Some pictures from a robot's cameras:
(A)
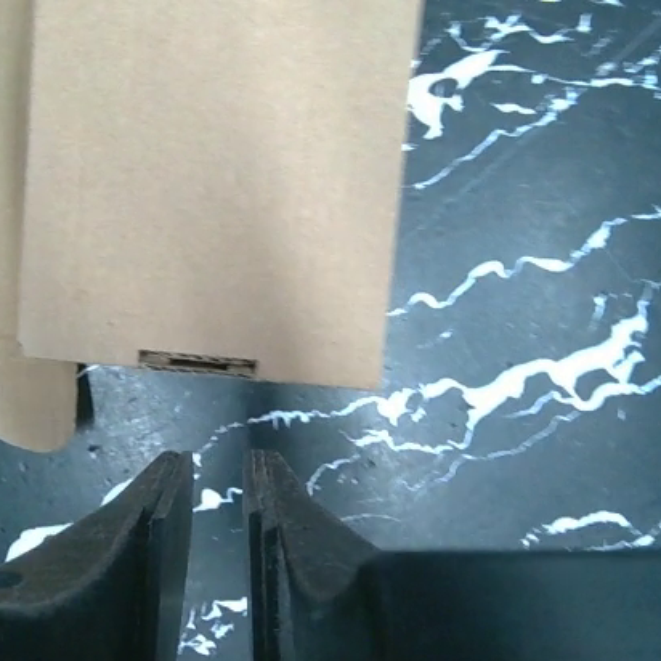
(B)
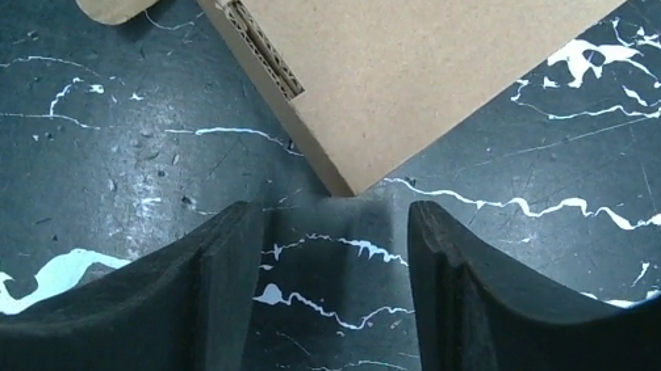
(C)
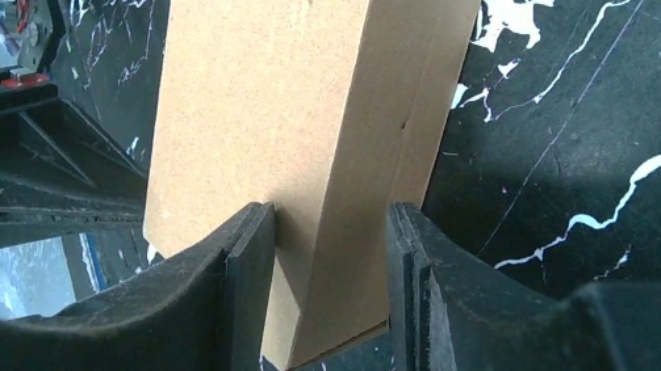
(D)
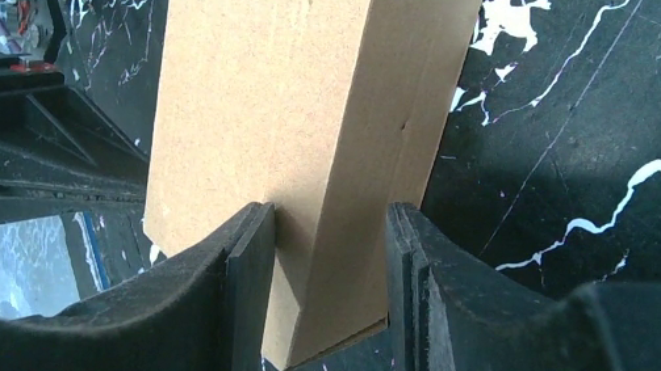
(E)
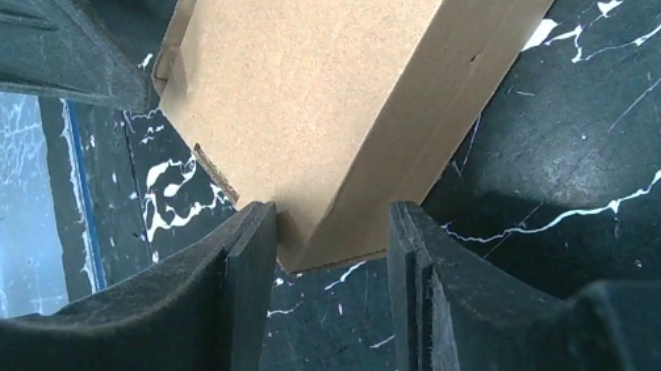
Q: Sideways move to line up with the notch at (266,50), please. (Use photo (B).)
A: 15 mm to the left
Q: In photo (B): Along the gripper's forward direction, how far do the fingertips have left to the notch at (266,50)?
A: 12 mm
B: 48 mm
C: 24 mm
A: C
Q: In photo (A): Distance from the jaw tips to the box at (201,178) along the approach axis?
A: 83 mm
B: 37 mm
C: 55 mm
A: C
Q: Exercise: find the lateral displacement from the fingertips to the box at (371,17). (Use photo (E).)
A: 12 mm to the right
